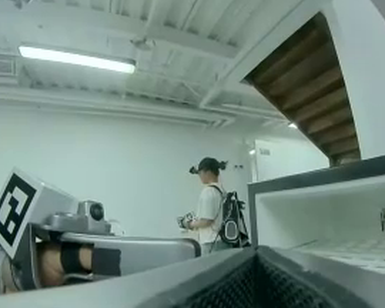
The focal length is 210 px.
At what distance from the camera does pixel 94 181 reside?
10.542ft

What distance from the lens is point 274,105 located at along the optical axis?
280.0 centimetres

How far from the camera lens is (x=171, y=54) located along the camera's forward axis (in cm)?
259.6

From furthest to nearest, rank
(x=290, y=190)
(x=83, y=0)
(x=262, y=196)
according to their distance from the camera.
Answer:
(x=83, y=0) > (x=262, y=196) > (x=290, y=190)

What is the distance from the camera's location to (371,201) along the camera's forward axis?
342 millimetres

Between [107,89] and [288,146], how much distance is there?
145.68 inches

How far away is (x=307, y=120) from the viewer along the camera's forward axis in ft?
9.057

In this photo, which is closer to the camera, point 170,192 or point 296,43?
point 296,43

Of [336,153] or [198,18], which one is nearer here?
[198,18]

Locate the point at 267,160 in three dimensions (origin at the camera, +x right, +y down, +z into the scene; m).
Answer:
(1.473, 0.136, 4.115)

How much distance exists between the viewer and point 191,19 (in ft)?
6.659

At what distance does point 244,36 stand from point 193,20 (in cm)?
60.7

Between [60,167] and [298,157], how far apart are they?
14.757 ft

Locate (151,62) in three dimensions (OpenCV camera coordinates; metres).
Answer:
(-0.564, -1.177, 2.755)

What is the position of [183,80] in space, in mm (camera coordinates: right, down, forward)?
(-149, -977, 2864)

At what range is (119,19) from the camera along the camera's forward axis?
6.522 feet

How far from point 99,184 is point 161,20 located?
236.2 centimetres

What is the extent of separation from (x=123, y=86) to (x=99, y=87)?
39.2 centimetres

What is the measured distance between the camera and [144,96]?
11.724 feet

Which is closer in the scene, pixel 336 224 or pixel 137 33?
pixel 336 224

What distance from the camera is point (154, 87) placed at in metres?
3.352

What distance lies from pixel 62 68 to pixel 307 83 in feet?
10.779

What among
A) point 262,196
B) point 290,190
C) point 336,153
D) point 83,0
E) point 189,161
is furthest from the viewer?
point 189,161
